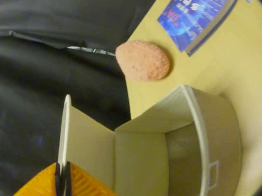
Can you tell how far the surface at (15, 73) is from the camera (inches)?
about 22.2 inches

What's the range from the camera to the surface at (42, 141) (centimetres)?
about 51.4 centimetres

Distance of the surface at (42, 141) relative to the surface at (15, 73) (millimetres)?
about 380 millimetres

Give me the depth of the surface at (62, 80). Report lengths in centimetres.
about 66.0 centimetres

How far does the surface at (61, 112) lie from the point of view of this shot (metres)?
about 0.594 metres

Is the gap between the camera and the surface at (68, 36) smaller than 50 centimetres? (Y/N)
N

